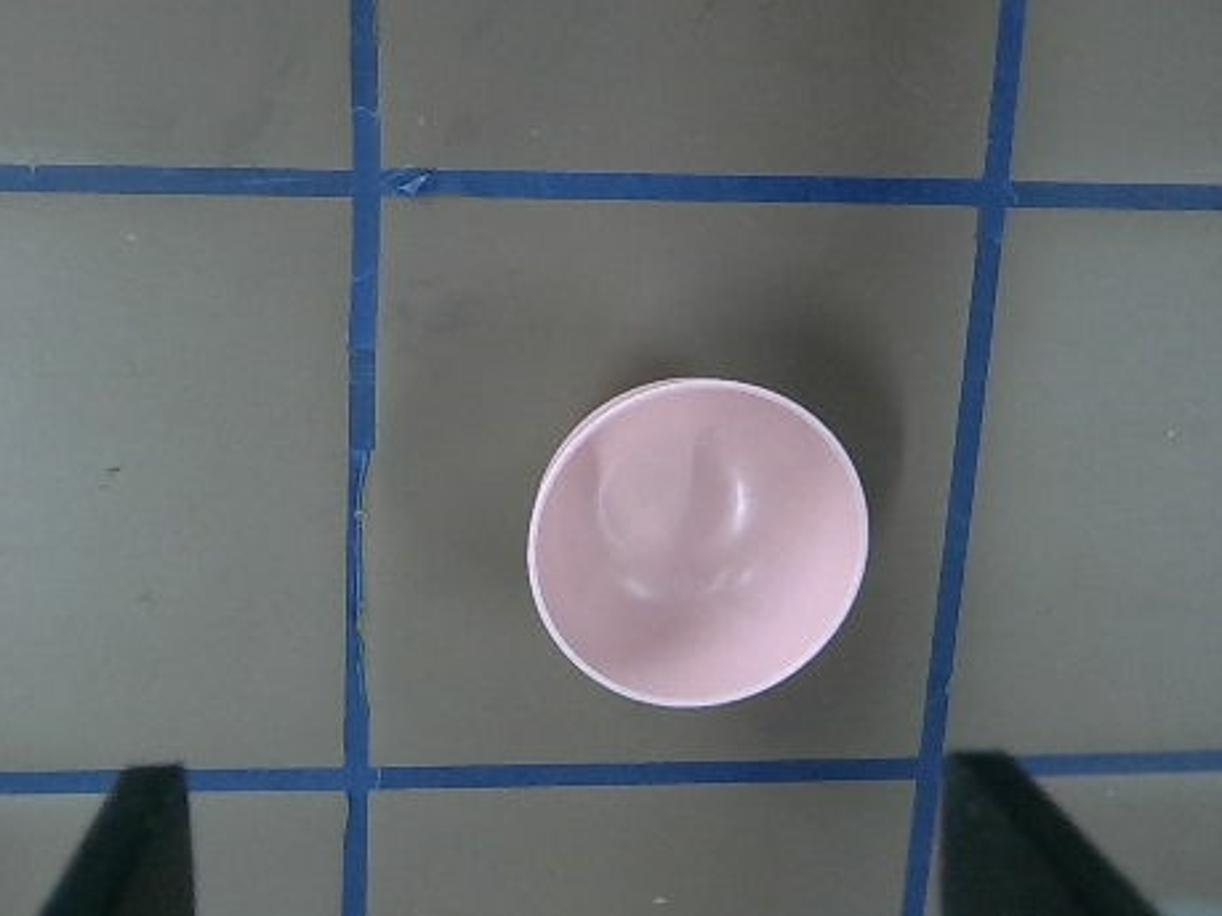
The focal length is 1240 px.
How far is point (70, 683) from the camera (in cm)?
47.6
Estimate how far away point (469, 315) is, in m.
0.458
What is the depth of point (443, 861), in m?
0.502
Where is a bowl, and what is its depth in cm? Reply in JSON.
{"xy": [701, 517], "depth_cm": 47.8}
